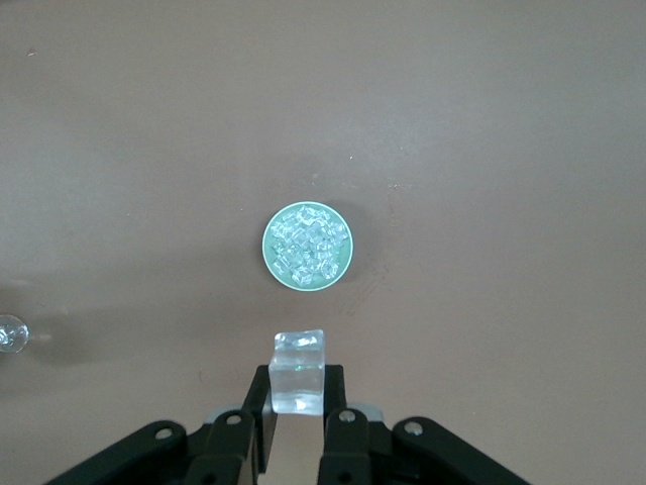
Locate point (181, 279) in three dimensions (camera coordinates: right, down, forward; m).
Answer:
(-0.237, 0.058, 0.641)

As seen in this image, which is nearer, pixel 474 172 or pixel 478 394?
pixel 474 172

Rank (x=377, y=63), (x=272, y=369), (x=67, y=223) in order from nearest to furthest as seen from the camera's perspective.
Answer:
1. (x=272, y=369)
2. (x=377, y=63)
3. (x=67, y=223)

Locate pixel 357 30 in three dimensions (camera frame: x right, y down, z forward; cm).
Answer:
(4.9, -32.0, 58.2)

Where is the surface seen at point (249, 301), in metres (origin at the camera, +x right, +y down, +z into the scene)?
(-0.124, 0.095, 0.645)

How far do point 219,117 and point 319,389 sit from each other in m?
0.545

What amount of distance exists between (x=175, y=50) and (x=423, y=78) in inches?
14.96

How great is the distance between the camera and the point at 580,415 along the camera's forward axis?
672mm

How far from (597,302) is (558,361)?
4.58 inches

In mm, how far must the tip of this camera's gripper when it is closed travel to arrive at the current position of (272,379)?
22

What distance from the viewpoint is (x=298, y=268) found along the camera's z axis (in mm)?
595

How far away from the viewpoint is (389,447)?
109 mm

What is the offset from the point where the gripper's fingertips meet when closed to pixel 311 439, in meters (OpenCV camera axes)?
(-0.013, 0.283, 0.519)

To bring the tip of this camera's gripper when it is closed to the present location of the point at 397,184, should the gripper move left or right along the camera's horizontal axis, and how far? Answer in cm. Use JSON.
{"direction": "right", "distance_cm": 12.4}

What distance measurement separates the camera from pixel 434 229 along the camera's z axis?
24.60 inches

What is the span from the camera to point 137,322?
653mm

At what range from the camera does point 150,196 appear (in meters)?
0.622

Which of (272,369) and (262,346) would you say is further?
(262,346)

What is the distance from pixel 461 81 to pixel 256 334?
0.517m

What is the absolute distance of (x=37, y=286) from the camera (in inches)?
25.40

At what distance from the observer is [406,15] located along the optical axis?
1.898 ft

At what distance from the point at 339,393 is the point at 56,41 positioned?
712 millimetres

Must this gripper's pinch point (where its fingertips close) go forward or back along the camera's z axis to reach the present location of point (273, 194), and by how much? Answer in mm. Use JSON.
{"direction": "forward", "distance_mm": 456}

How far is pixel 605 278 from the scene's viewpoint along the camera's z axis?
2.081 ft

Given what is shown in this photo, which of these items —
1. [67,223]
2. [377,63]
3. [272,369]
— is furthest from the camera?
[67,223]

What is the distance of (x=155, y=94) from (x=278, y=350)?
0.572m
